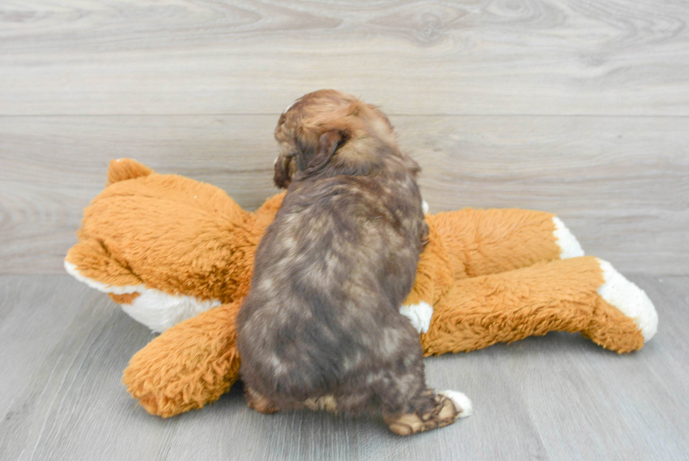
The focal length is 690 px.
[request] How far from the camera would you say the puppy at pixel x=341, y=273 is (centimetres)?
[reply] The distance from the camera to the puppy at pixel x=341, y=273 is 48.1 centimetres.
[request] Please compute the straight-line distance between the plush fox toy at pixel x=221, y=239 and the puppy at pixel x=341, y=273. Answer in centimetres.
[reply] The puppy at pixel x=341, y=273 lies at a distance from the plush fox toy at pixel x=221, y=239 of about 13.3 centimetres.
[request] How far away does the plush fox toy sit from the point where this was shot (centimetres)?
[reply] The range from the camera to the plush fox toy is 56.7 centimetres.
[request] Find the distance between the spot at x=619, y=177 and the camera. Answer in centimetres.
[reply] The range from the camera to the spot at x=619, y=177 is 67.9 centimetres.
